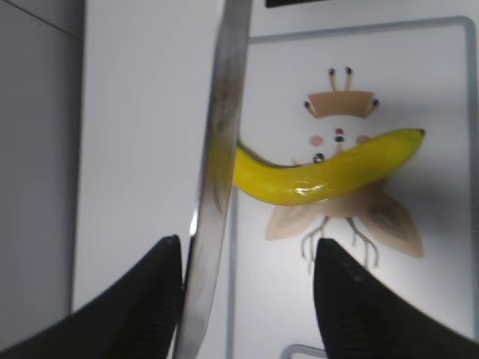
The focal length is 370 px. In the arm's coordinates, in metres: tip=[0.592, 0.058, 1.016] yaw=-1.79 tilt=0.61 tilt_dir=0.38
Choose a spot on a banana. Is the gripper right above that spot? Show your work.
Banana: at (304, 185)
Spot straight below the gripper: (338, 236)
Offset right in the image ≈ -0.022 m
Offset up in the image ≈ 0.045 m
Image right, in the arm's axes = (cos(yaw), sin(yaw)) = (cos(-1.79), sin(-1.79)) = (-0.217, -0.976)
Image up, in the arm's axes = (-sin(yaw), cos(yaw)) = (0.976, -0.217)
Move = offset right × image right + offset up × image up = -0.022 × (-0.217, -0.976) + 0.045 × (0.976, -0.217) = (0.049, 0.012) m
Target = tip + move = (0.592, 0.058) + (0.049, 0.012) = (0.641, 0.070) m
Distance to move = √(0.049² + 0.012²) = 0.050 m
Lined up (within 0.02 m)? 0.050 ≥ 0.02, so no
